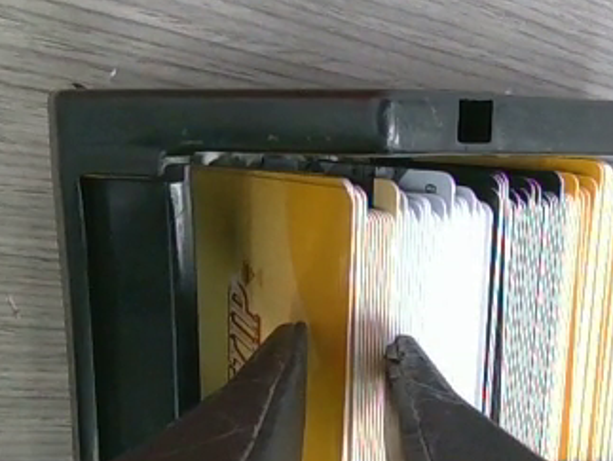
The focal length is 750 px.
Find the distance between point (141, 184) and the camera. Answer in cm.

13.3 cm.

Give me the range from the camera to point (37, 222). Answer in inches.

Roughly 6.5 in.

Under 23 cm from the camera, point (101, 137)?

Yes.

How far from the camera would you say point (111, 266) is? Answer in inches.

Roughly 5.4 in from the viewpoint.

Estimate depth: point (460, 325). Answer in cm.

It's about 15.4 cm away.

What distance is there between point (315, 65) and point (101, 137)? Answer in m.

0.073 m

